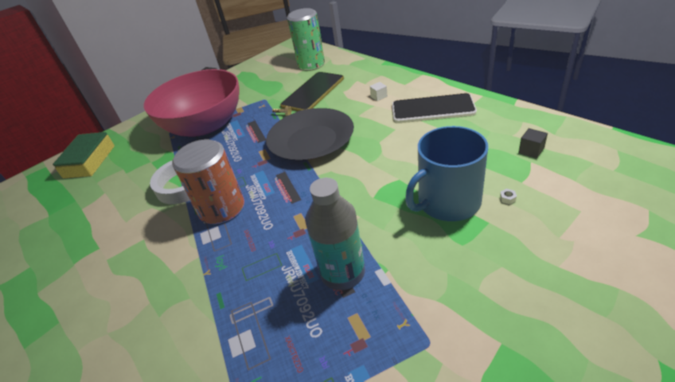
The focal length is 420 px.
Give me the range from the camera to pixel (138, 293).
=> 566mm
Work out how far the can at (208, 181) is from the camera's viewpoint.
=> 586mm
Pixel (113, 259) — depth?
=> 621mm
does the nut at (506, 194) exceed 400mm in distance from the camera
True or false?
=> true
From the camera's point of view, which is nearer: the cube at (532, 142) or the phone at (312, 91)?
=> the cube
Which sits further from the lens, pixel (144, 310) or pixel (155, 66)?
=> pixel (155, 66)
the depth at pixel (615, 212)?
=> 551mm
